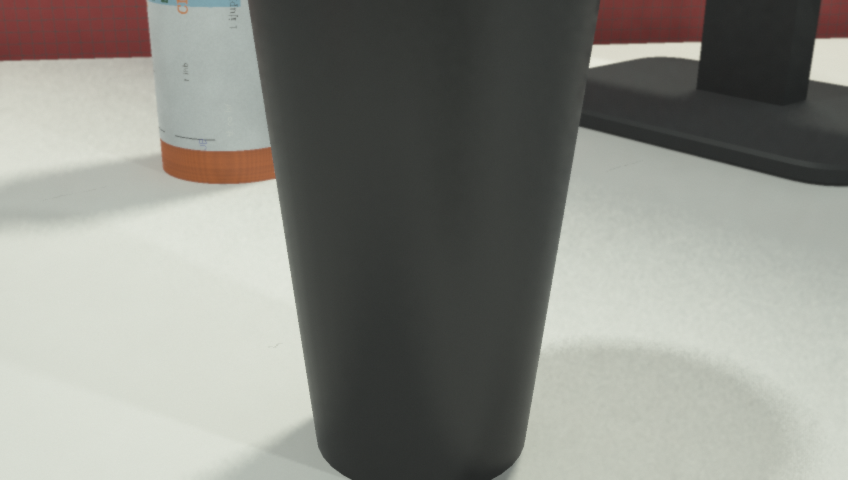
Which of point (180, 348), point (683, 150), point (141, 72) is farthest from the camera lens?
point (141, 72)

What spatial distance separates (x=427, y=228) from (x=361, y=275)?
18mm

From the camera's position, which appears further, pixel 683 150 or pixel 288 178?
pixel 683 150

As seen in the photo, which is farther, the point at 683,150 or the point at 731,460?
the point at 683,150

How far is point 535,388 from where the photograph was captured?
26.0cm

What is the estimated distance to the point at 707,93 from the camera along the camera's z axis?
55.2 centimetres

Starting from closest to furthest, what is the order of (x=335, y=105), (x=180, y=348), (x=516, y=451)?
1. (x=335, y=105)
2. (x=516, y=451)
3. (x=180, y=348)

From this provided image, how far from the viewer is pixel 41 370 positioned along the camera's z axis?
26.8cm

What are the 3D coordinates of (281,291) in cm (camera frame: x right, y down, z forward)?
(-4.7, 1.7, 31.8)

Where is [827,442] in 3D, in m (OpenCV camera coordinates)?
(0.099, 0.050, 0.237)

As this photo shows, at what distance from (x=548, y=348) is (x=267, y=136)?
0.626 feet

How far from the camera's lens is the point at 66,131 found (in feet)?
1.652

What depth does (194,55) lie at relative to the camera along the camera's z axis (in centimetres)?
40.3

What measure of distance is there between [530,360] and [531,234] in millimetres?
34

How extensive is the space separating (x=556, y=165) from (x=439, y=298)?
36 millimetres

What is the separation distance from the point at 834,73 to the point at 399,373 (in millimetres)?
556

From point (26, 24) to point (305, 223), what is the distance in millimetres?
603

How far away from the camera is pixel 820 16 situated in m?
0.831

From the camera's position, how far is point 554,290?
320mm

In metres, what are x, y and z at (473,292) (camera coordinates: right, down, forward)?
(0.010, 0.011, 0.195)

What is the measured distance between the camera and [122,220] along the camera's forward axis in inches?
14.94

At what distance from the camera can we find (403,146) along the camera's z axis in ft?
0.586

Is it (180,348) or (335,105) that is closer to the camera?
(335,105)
